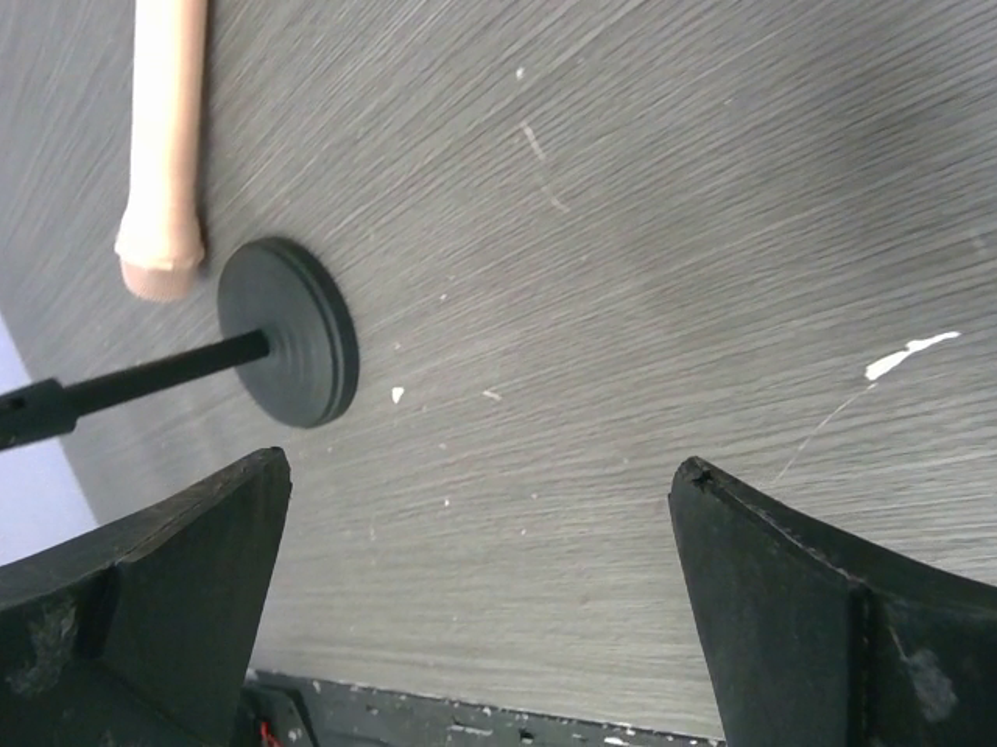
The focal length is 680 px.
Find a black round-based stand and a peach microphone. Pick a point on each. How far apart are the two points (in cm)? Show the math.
Black round-based stand: pixel (281, 299), depth ≈ 36.1 cm
Peach microphone: pixel (161, 249), depth ≈ 39.3 cm
Difference across the image ≈ 8.8 cm
Depth difference = 39.3 - 36.1 = 3.2 cm
Total distance = sqrt(difference across the image^2 + depth difference^2) = sqrt(8.8^2 + 3.2^2) = 9.4 cm
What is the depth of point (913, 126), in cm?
18.2
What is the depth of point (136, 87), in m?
0.357
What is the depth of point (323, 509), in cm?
44.0
